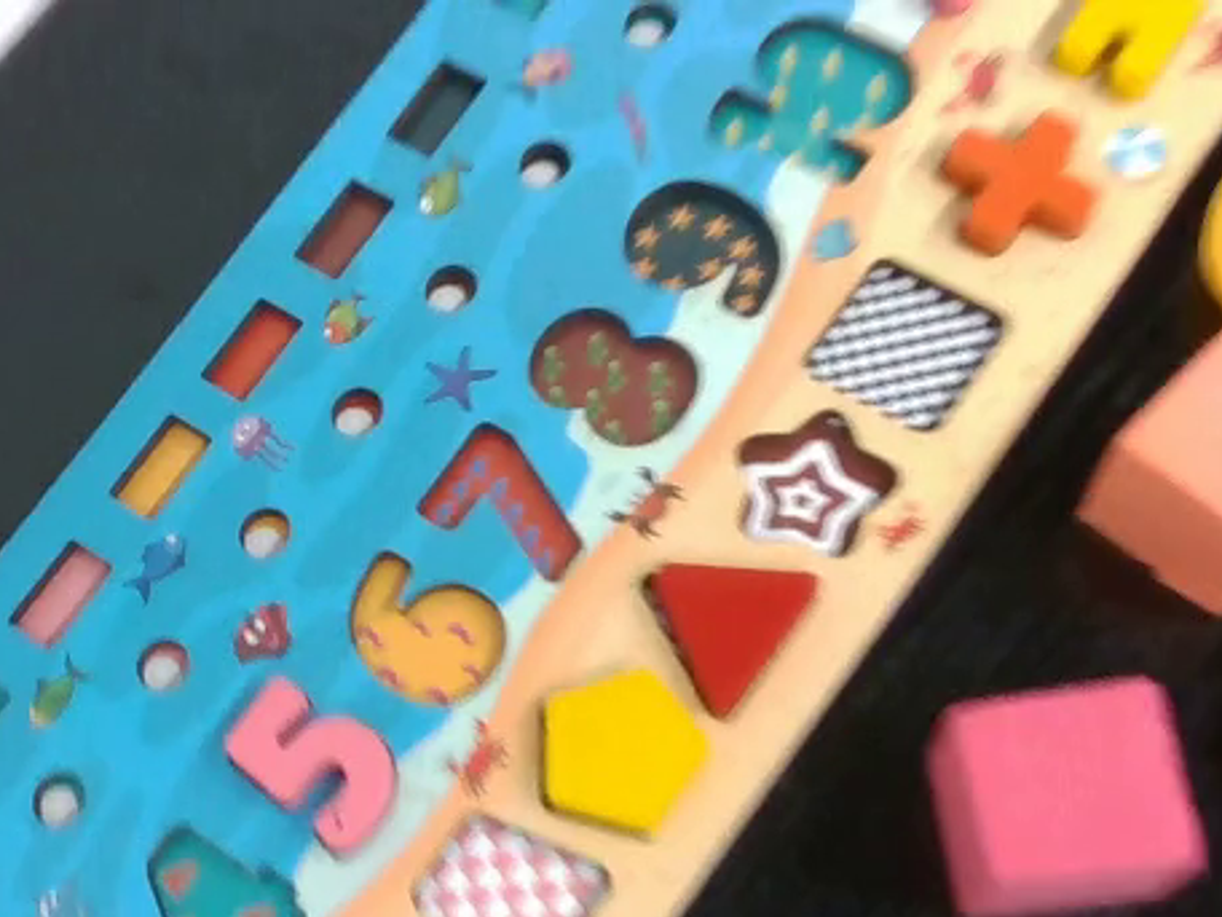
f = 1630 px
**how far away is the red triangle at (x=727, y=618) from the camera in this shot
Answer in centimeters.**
I'd say 34.5 cm.

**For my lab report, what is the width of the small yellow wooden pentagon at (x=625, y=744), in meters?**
Probably around 0.034 m.

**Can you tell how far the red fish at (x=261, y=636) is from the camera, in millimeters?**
It's roughly 367 mm from the lens.

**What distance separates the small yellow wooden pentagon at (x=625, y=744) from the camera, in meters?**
Around 0.340 m.

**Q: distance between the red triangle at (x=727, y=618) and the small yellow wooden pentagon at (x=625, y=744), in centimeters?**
The distance is about 3.5 cm.

